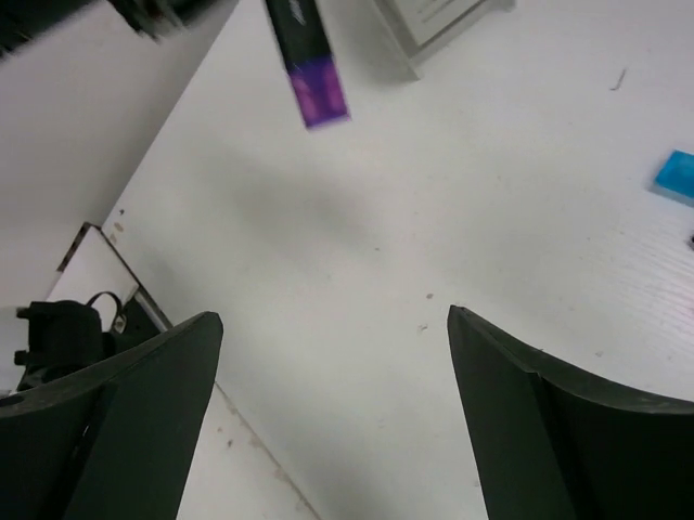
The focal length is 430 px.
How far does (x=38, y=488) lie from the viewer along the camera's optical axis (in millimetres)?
63

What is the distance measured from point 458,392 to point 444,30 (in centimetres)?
33.1

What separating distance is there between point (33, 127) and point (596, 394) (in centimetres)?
73.8

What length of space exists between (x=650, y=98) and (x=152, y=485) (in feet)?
1.268

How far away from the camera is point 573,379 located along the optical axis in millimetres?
82

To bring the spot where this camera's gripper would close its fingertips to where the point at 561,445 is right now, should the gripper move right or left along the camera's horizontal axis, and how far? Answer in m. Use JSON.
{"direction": "right", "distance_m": 0.041}

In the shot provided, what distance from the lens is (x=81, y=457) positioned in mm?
72

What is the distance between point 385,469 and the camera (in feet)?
1.123

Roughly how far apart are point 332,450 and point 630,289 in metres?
0.265

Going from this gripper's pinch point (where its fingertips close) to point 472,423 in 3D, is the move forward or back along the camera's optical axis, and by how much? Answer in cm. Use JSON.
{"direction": "back", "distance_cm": 2.6}

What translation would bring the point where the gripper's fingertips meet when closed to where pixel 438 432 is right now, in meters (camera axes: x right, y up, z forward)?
(0.074, -0.112, 0.180)

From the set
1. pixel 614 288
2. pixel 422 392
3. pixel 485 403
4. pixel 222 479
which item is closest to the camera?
pixel 485 403

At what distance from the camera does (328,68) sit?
224mm

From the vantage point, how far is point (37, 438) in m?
0.062

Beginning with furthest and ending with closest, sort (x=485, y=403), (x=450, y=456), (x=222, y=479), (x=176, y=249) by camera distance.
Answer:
1. (x=176, y=249)
2. (x=222, y=479)
3. (x=450, y=456)
4. (x=485, y=403)

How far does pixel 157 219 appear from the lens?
606 millimetres

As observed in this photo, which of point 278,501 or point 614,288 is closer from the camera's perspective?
point 614,288

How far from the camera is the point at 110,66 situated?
2.034 feet

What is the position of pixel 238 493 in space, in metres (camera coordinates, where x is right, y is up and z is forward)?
(-0.106, -0.221, 0.407)

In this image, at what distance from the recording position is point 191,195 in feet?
1.898

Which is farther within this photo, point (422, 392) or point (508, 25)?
point (508, 25)

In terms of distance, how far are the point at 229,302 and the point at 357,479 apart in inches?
9.28

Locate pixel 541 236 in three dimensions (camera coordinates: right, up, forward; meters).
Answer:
(0.148, 0.020, 0.329)

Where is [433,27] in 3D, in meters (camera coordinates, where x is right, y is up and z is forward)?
(0.078, 0.220, 0.396)

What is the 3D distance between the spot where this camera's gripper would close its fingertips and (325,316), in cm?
26.5

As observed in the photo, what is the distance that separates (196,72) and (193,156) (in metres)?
0.159

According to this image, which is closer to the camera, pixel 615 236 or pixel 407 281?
pixel 615 236
